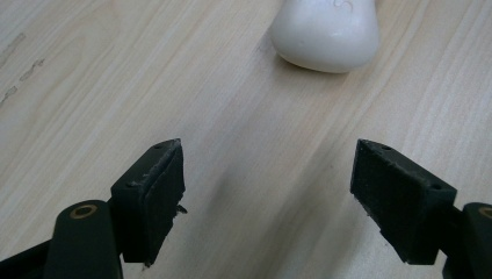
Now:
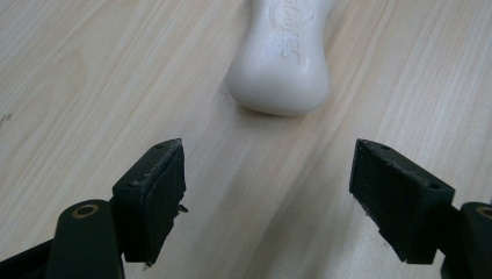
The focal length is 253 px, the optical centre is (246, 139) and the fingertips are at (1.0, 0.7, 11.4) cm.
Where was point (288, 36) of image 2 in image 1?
out of view
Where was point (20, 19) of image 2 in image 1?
out of view
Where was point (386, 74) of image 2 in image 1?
[434, 40]
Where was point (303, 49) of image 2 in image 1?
out of view
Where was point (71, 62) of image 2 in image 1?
[106, 12]
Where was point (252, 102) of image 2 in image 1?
[297, 54]
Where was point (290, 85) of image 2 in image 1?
[341, 36]
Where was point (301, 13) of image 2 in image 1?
out of view
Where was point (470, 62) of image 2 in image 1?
out of view
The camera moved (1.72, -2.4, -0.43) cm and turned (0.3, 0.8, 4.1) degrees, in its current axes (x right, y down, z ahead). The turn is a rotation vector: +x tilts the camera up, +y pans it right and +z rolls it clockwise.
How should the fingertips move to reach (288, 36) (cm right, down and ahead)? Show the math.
Same point in image 1: out of view, so can't triangulate
Depth ~ 12.1 cm
Right of the camera = (x - centre x) * depth / focal length = (288 - 246) * 12.1 / 253 = 2.0 cm
Down from the camera = (y - centre y) * depth / focal length = (36 - 139) * 12.1 / 253 = -4.9 cm
From the fingertips = (right, down, depth) - fingertips = (2.0, -4.9, 12.1) - (1.0, 0.7, 11.4) = (1.0, -5.6, 0.7) cm
If I closed now, would that point be between the fingertips? no
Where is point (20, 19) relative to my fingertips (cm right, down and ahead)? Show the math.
Same point in image 1: out of view, so can't triangulate
Depth ~ 18.1 cm
Right of the camera ~ -16.3 cm
Down from the camera ~ -8.7 cm
From the fingertips = (right, down, depth) - fingertips = (-16.3, -8.7, 18.1) - (1.0, 0.7, 11.4) = (-17.3, -9.4, 6.7) cm
If I closed now, would that point be between the fingertips? no
